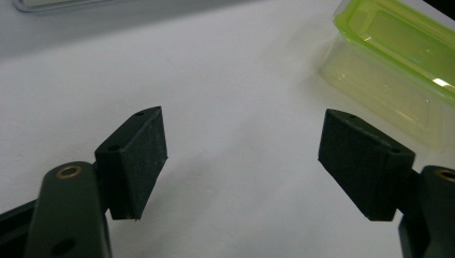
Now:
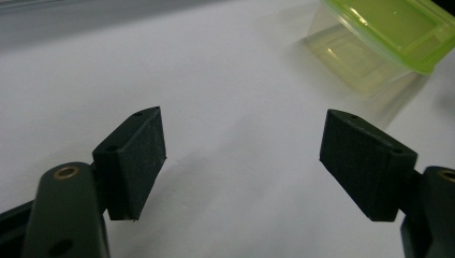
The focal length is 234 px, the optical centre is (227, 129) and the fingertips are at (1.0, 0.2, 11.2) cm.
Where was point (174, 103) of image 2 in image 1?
[182, 106]
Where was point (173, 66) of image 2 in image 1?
[183, 71]
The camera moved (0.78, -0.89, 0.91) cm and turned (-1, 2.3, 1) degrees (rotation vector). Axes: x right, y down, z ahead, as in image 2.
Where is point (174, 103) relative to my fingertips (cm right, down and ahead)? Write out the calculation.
In image 1: (182, 106)
Lens distortion: small
With the camera's turn undone = (182, 106) rotated by (1, -2.3, -1) degrees = (172, 103)
Parallax in x = 172 − 174 = -2 px, too small to triangulate
Depth ≈ 15.4 cm
Right of the camera = (x − centre x) × depth ÷ focal length = (174 − 227) × 15.4 ÷ 234 = -3.5 cm
Down from the camera = (y − centre y) × depth ÷ focal length = (103 − 129) × 15.4 ÷ 234 = -1.7 cm
Offset = (right, down, depth) − fingertips = (-3.5, -1.7, 15.4) − (1.0, 0.2, 11.2) = (-4.5, -1.9, 4.2) cm
Would the fingertips close on that exact spot? no
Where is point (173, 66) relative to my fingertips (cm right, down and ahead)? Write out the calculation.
In image 1: (183, 71)
Lens distortion: small
With the camera's turn undone = (183, 71) rotated by (1, -2.3, -1) degrees = (172, 67)
Parallax in x = 172 − 173 = -1 px, too small to triangulate
Depth ≈ 17.2 cm
Right of the camera = (x − centre x) × depth ÷ focal length = (173 − 227) × 17.2 ÷ 234 = -4.0 cm
Down from the camera = (y − centre y) × depth ÷ focal length = (66 − 129) × 17.2 ÷ 234 = -4.6 cm
Offset = (right, down, depth) − fingertips = (-4.0, -4.6, 17.2) − (1.0, 0.2, 11.2) = (-5.0, -4.8, 6.0) cm
Would the fingertips close on that exact spot? no
